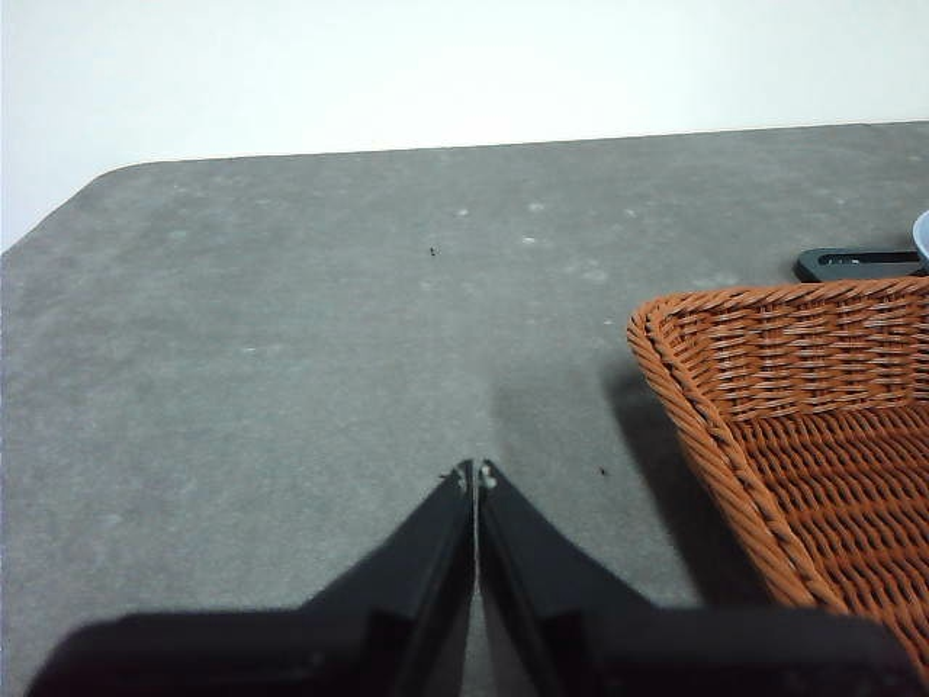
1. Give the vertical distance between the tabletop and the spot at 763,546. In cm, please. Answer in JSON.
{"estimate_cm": 6}
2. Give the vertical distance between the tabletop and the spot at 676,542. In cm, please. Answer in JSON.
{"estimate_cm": 0}
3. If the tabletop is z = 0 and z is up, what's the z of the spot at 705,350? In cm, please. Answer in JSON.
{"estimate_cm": 4}
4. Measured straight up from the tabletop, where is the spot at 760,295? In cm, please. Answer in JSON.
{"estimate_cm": 6}
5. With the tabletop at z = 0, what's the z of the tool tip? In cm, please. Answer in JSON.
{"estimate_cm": 12}
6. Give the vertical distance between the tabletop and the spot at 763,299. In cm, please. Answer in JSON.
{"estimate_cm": 6}
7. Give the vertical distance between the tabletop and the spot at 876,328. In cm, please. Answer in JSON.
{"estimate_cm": 4}
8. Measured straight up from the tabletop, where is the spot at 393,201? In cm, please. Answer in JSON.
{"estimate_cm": 0}
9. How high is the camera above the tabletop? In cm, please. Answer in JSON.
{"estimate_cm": 21}
